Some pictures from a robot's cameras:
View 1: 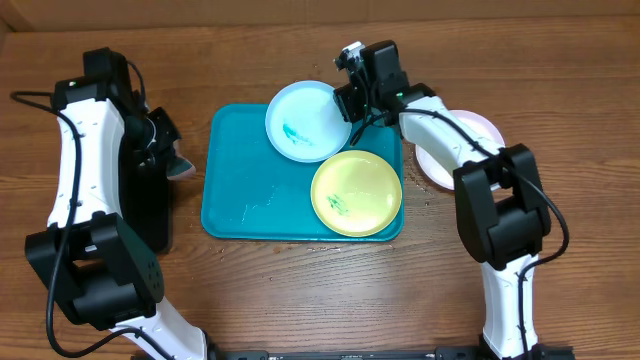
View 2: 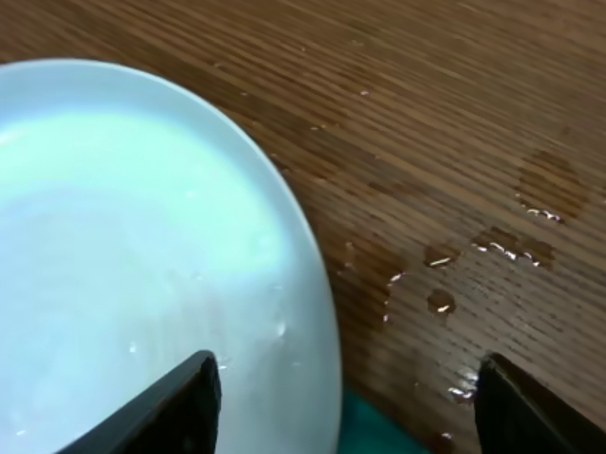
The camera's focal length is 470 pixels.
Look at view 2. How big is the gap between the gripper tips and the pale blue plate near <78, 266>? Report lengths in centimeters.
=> Close to 11 centimetres.
